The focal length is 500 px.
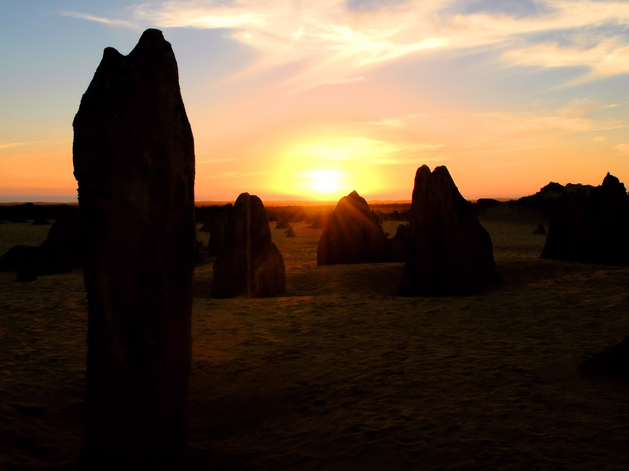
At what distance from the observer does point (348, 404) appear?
4.31 metres

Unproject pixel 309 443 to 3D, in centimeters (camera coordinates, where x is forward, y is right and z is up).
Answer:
(363, -4, -153)

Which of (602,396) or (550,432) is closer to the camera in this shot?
(550,432)

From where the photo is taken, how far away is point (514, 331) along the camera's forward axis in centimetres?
663

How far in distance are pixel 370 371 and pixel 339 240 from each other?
9178 mm

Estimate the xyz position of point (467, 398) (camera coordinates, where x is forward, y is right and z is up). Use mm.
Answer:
(4244, 1282, -1374)

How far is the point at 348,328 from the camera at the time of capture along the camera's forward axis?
7.24 metres

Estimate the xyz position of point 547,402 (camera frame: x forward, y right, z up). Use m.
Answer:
(4.07, 1.85, -1.33)

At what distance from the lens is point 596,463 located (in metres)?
3.03

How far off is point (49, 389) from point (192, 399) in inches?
54.6

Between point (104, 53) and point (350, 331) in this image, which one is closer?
point (104, 53)

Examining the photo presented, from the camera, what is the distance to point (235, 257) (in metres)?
9.86

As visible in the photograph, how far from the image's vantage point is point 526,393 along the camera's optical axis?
4.29 metres

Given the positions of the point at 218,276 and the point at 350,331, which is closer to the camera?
the point at 350,331

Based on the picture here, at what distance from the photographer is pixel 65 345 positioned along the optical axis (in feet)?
20.3

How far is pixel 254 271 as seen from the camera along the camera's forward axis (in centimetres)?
997

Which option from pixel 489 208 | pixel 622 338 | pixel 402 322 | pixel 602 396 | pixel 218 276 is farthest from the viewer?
pixel 489 208

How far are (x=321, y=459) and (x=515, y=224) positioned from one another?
3504 centimetres

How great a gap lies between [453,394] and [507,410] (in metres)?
0.54

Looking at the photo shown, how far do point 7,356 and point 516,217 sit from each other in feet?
123

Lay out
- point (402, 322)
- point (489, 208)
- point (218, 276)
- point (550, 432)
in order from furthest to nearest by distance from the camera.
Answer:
point (489, 208) → point (218, 276) → point (402, 322) → point (550, 432)

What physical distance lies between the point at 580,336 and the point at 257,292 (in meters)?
5.78

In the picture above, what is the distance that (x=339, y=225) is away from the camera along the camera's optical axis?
47.3 ft
